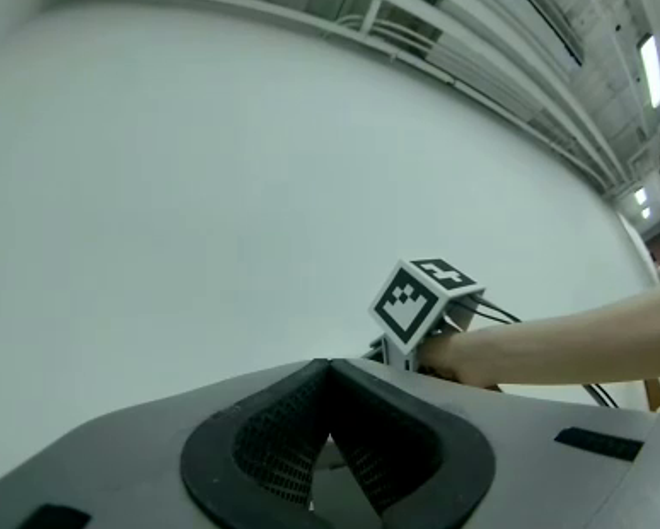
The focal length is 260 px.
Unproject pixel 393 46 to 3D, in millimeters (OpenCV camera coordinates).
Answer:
(325, -1057, 992)

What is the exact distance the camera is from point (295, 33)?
88.8cm

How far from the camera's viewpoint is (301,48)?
845mm

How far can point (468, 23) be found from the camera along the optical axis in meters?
0.908

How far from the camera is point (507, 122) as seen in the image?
1492mm

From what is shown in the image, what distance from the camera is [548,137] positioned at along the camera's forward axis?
1789 mm

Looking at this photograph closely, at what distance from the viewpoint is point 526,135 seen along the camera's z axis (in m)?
1.572

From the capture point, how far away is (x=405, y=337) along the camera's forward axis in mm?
229

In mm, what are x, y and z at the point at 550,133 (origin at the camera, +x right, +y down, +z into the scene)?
(2001, -1107, 1741)

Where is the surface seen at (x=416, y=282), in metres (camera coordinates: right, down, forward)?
(0.081, 0.017, 0.235)

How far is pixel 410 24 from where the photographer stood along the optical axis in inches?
43.24

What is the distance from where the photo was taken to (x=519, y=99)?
1402 millimetres

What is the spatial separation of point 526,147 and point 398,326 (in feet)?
6.273

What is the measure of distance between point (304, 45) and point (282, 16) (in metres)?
0.180
